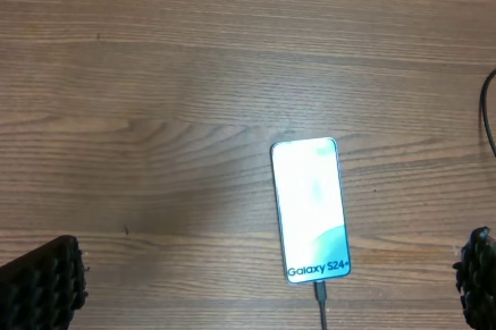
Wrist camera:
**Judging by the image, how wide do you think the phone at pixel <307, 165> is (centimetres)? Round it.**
~7 centimetres

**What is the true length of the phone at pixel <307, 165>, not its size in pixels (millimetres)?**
~157 millimetres

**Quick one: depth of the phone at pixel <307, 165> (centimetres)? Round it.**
~42 centimetres

